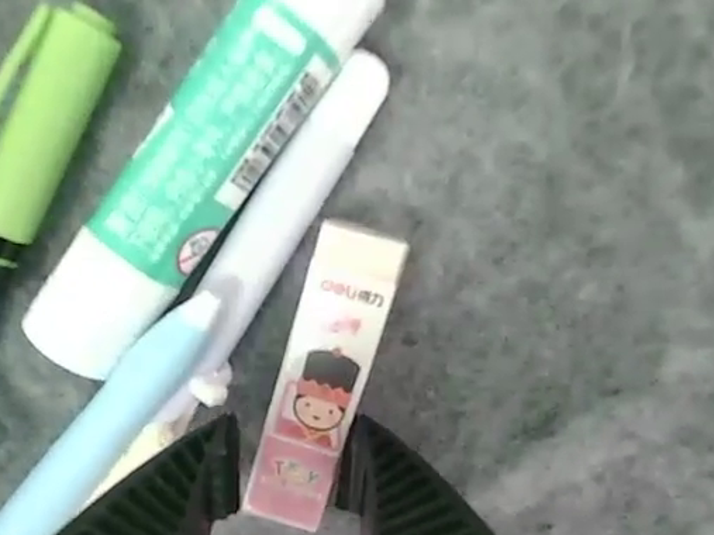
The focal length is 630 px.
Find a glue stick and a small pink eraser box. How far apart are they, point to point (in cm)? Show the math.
Glue stick: at (213, 183), depth ≈ 10.9 cm
Small pink eraser box: at (337, 338), depth ≈ 12.3 cm
Gap in the image plane ≈ 3.5 cm
Depth gap = 12.3 - 10.9 = 1.4 cm
Total distance = sqrt(gap in the image plane^2 + depth gap^2) = sqrt(3.5^2 + 1.4^2) = 3.8 cm
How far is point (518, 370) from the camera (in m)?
0.134
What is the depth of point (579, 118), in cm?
12.3
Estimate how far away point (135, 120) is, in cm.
12.0
